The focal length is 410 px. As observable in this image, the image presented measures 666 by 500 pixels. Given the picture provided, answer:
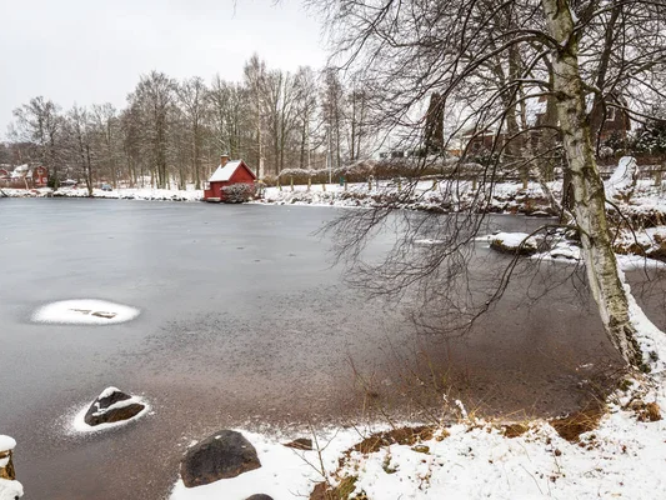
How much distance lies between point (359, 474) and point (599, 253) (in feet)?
9.81

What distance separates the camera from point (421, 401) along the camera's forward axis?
498 centimetres

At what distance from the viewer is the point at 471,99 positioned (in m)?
4.52

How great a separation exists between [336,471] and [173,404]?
8.51ft

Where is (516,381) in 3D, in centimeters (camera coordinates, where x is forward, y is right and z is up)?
(545, 242, -174)

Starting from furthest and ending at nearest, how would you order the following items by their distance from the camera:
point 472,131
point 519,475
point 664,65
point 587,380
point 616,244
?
1. point 616,244
2. point 587,380
3. point 664,65
4. point 472,131
5. point 519,475

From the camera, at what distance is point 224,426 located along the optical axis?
459 cm

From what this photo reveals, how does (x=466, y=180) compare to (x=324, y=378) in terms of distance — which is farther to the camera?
(x=324, y=378)

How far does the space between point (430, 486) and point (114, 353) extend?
5550 mm

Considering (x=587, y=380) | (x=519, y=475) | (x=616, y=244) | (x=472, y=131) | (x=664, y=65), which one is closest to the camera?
(x=519, y=475)

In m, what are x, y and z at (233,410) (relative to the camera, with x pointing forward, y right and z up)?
(4.92, -1.22, -1.95)

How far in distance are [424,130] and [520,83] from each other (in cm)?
91

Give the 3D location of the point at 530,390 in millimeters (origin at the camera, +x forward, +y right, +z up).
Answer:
(5213, 2488, -1773)

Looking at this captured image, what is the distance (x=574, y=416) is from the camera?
4283mm

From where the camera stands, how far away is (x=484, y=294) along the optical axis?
30.5ft

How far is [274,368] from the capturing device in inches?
235

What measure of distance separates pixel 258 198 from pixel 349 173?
118 ft

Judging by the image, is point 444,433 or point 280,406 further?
point 280,406

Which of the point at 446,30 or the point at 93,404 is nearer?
the point at 446,30

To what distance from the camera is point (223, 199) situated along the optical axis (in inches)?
1530

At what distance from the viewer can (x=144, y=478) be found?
3824 millimetres

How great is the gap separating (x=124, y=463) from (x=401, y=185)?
12.9 feet

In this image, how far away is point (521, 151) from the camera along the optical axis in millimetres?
6992
